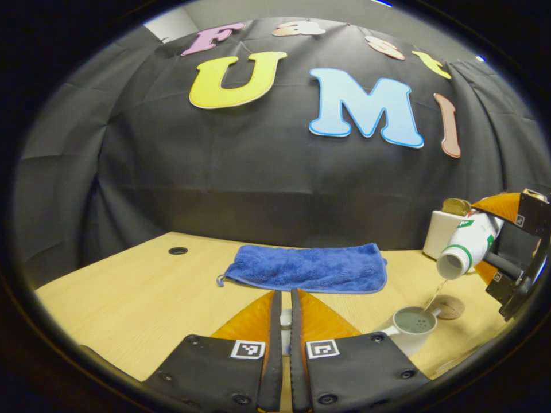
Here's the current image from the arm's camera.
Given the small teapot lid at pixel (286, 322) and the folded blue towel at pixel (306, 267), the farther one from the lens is the folded blue towel.
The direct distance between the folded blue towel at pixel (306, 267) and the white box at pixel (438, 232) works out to 17.5 in.
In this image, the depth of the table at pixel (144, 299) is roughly 8.5 in.
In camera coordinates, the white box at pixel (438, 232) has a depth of 15.2 in.
